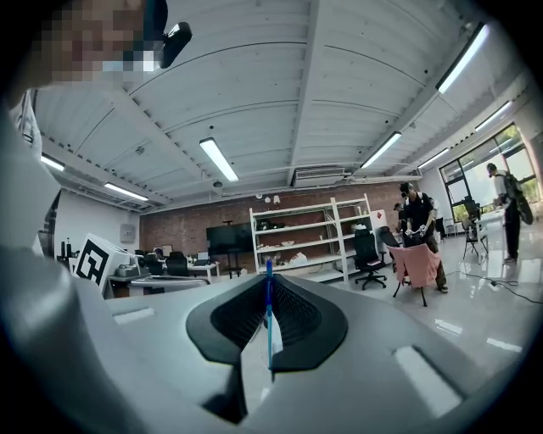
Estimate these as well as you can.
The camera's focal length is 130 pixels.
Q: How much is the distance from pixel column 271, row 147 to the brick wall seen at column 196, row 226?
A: Roughly 3.04 metres
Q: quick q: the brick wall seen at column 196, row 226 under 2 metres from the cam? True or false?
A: False
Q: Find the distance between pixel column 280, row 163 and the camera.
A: Roughly 2.73 metres
